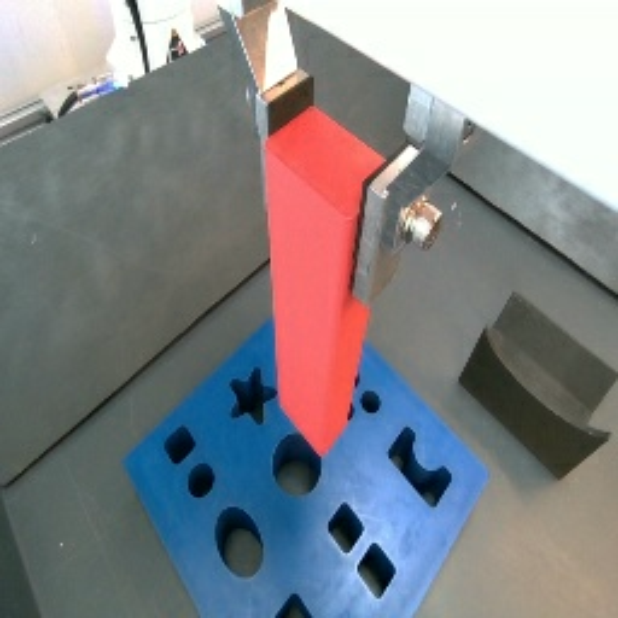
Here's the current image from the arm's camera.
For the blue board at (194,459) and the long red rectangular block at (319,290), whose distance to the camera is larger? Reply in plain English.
The blue board, by depth.
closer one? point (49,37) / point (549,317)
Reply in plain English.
Point (549,317) is nearer.
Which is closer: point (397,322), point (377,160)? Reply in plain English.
point (377,160)
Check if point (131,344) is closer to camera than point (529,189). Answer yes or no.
Yes
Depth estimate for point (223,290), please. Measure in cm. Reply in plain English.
Roughly 46.9 centimetres from the viewpoint.
